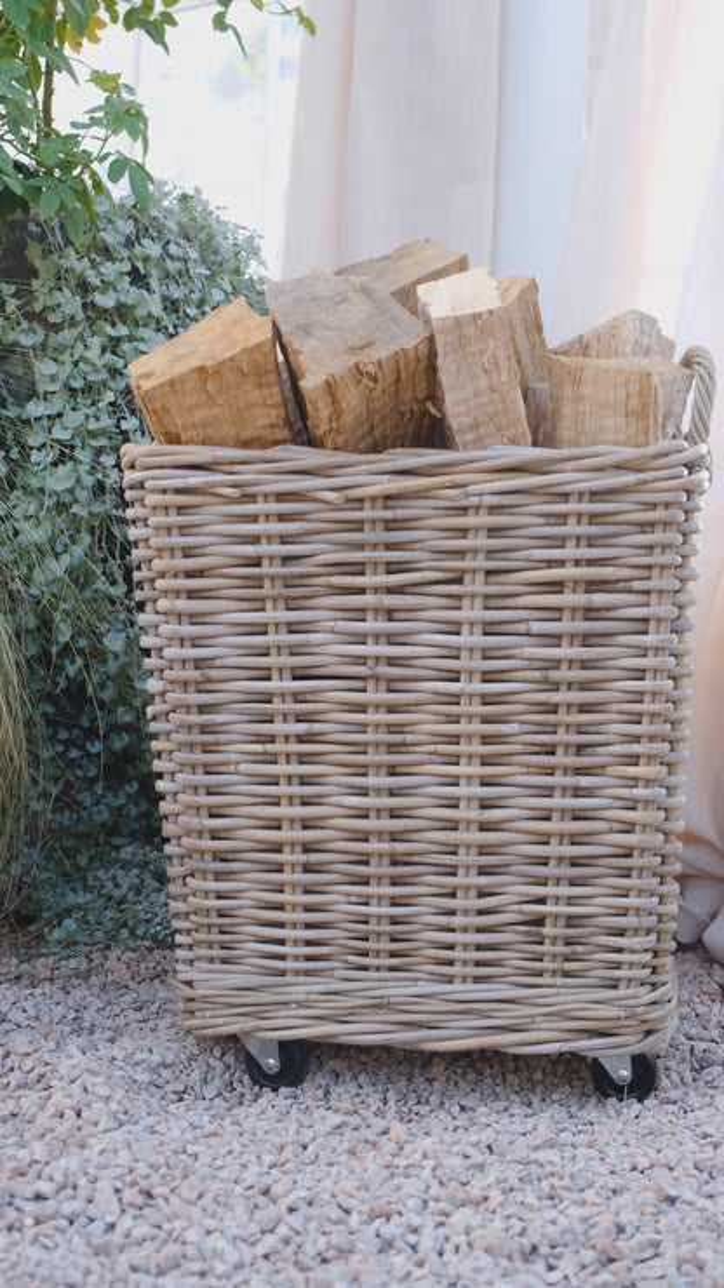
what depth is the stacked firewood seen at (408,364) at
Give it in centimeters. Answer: 170.0 cm
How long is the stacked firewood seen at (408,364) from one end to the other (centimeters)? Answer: 52.3 cm
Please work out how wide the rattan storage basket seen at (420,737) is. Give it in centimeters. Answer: 49.2 cm
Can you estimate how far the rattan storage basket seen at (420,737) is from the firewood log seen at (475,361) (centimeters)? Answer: 35.1 cm
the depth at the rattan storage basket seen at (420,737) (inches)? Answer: 66.9 in
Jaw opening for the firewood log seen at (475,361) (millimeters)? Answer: 74 mm
